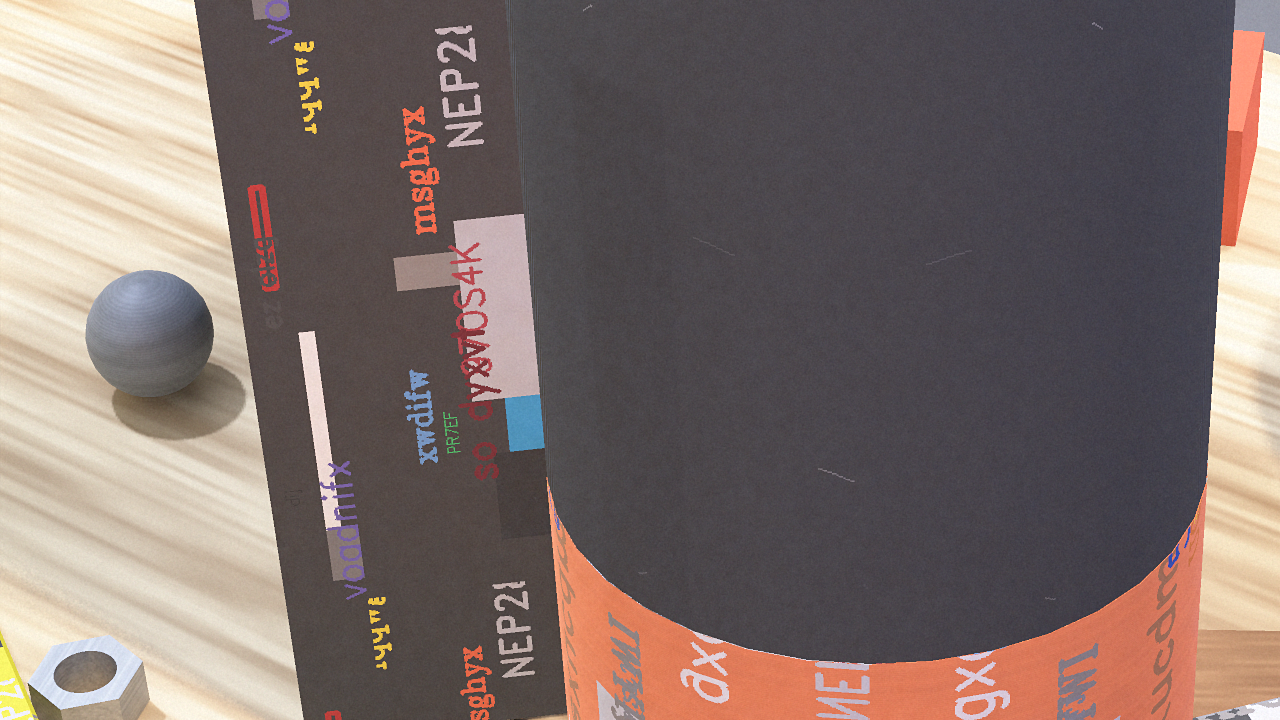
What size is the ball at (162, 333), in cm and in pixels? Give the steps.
Real size: about 2.7 cm
Endpoints: (85, 333), (213, 333)
Apparent size = 213 - 85 = 128 px
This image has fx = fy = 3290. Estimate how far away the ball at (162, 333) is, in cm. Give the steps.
Depth = focal length * real size / apparent size = 3290 * 2.7 / 128 = 69.4 cm
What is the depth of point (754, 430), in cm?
38.8
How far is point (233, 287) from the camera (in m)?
0.755
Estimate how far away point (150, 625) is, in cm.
65.9
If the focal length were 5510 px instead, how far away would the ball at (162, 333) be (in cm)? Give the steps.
Depth = focal length * real size / apparent size = 5510 * 2.7 / 128 = 116.2 cm
